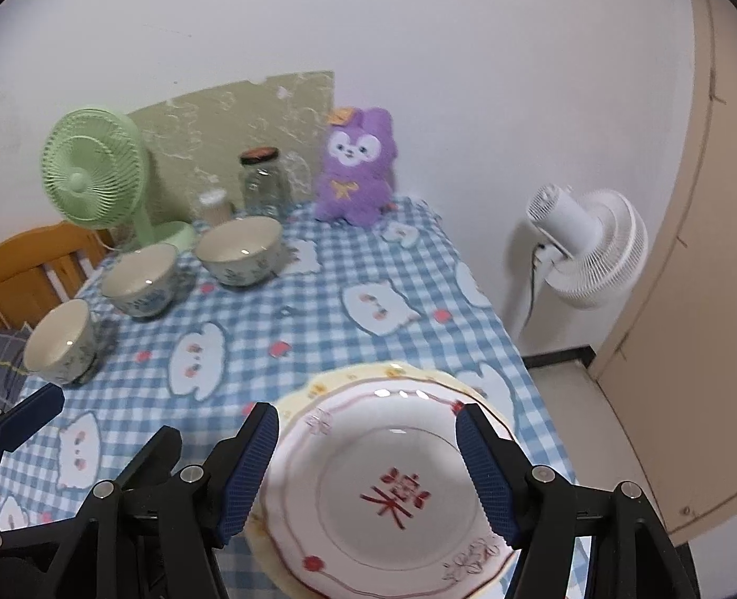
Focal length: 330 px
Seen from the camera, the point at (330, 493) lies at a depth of 8.1 inches.
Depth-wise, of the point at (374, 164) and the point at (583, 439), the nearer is the point at (374, 164).
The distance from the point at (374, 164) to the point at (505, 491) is 21.0 inches.
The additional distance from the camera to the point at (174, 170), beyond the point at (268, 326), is 6.9 inches.
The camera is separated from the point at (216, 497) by 2.5 inches.
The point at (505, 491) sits 2.7 inches from the camera.
